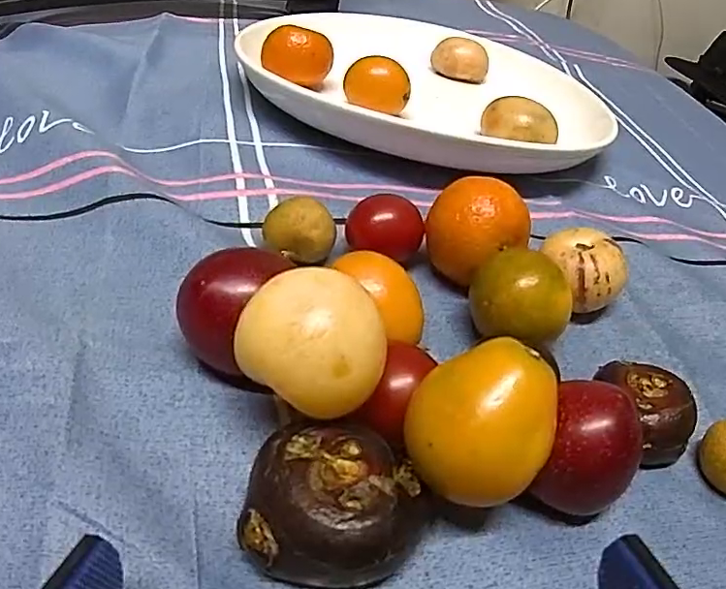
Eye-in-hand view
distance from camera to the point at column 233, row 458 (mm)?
~162 millimetres

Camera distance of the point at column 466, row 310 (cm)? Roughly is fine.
~24 centimetres

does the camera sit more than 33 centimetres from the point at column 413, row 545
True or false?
false

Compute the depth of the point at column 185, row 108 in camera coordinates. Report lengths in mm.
~325 millimetres

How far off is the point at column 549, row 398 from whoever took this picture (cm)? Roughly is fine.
~14 centimetres

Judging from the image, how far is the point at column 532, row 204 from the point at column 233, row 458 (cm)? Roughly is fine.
~22 centimetres

